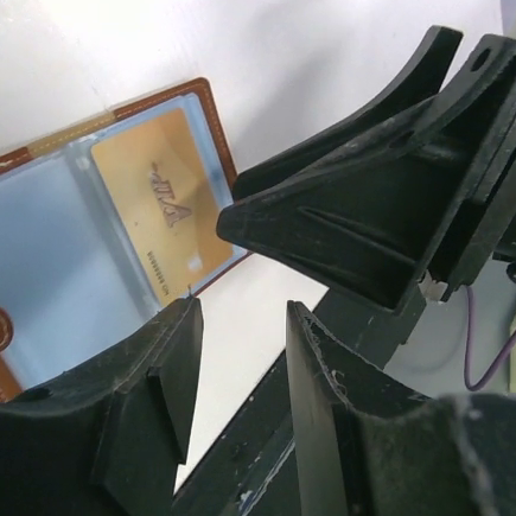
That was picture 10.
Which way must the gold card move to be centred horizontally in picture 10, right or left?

Right

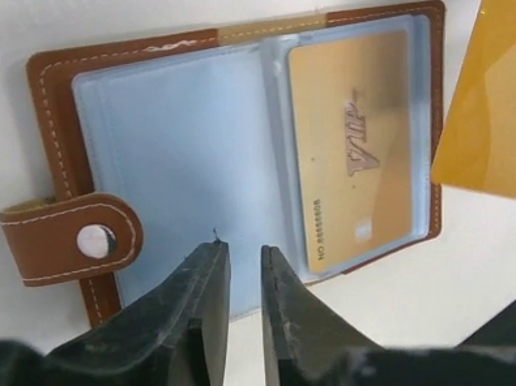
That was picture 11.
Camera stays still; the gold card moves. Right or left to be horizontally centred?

Left

